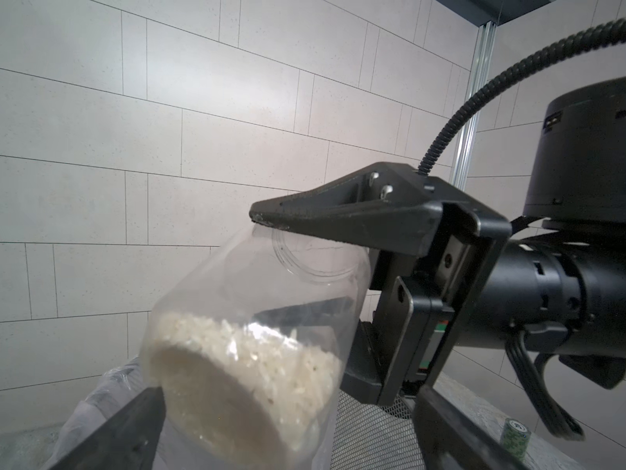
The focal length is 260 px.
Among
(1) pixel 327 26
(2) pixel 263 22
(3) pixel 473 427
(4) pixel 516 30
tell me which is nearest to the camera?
(3) pixel 473 427

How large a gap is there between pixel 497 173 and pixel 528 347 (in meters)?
0.824

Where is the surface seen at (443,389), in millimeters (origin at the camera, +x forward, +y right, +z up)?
(709, 340, -381)

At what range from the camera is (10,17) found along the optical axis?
1.279ft

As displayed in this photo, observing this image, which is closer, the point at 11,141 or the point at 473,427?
the point at 473,427

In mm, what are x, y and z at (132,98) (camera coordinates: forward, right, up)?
(462, -333, 235)

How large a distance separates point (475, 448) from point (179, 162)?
57.1 cm

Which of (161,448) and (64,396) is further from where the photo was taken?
(64,396)

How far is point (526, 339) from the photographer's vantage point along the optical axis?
134mm

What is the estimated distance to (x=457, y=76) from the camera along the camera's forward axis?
32.59 inches

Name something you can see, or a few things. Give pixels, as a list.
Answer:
- rice (240,378)
- jar (209,293)

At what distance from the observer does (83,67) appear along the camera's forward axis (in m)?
0.428

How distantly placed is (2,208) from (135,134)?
24.7 centimetres

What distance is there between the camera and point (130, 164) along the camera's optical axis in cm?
47.1

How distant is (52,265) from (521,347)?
65.7 cm

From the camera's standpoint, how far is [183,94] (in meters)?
0.497

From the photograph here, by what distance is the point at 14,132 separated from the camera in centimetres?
39.8

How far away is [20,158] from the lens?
404 millimetres
